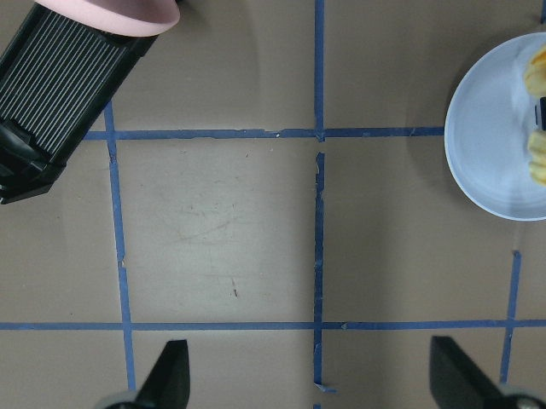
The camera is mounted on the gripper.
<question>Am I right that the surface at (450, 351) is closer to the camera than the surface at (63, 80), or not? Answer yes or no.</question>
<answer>yes</answer>
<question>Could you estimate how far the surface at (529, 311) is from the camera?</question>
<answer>51.6cm</answer>
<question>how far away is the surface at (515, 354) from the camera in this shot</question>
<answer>53.1cm</answer>
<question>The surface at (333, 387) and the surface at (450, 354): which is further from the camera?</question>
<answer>the surface at (333, 387)</answer>
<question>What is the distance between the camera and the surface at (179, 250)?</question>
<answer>49.9cm</answer>
